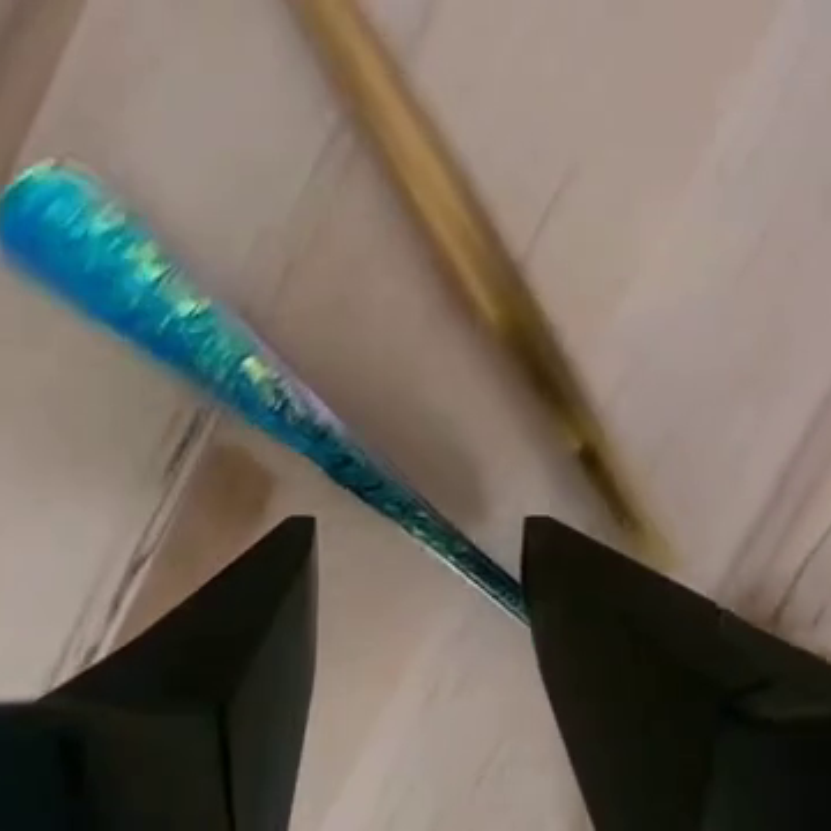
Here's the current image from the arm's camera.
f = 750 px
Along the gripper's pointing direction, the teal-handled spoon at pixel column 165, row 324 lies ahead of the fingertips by 1 centimetre.
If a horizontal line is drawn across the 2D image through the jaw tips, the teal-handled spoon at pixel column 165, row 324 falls above it.
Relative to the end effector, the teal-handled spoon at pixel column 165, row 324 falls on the left.
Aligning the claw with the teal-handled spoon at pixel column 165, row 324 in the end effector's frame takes 0.039 m left and 0.030 m up.
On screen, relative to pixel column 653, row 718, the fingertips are higher.
